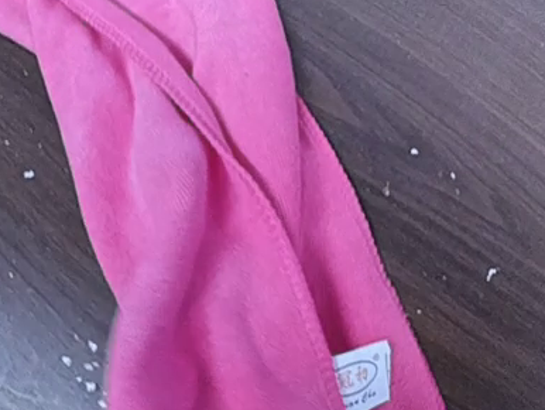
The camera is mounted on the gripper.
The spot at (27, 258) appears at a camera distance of 19.2 cm.
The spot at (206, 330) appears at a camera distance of 15.6 cm.
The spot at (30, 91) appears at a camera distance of 22.0 cm.
